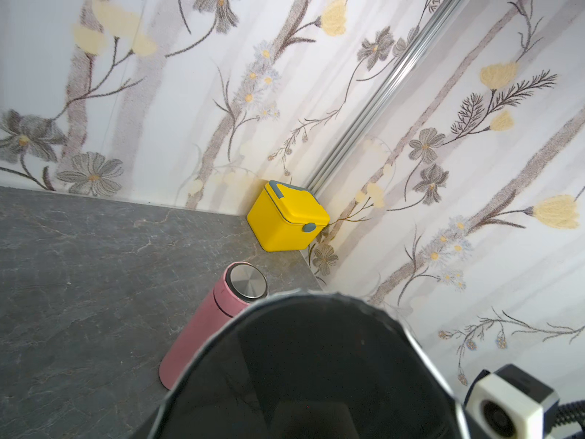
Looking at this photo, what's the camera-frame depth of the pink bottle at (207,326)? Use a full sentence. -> The distance between the lens and the pink bottle at (207,326) is 32.0 centimetres.
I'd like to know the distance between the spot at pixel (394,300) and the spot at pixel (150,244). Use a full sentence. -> The segment joining the spot at pixel (394,300) and the spot at pixel (150,244) has a length of 65.2 centimetres.
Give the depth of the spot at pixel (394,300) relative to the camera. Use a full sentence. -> In this image, the depth of the spot at pixel (394,300) is roughly 71.2 centimetres.
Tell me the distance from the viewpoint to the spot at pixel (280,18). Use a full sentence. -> The spot at pixel (280,18) lies at roughly 51.9 centimetres from the camera.
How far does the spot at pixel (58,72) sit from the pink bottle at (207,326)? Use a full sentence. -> Measured in 3D, the distance from the pink bottle at (207,326) to the spot at pixel (58,72) is 45.2 centimetres.
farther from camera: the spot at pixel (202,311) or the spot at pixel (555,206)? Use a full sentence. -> Between the spot at pixel (555,206) and the spot at pixel (202,311), the one that lies farther from the camera is the spot at pixel (555,206).
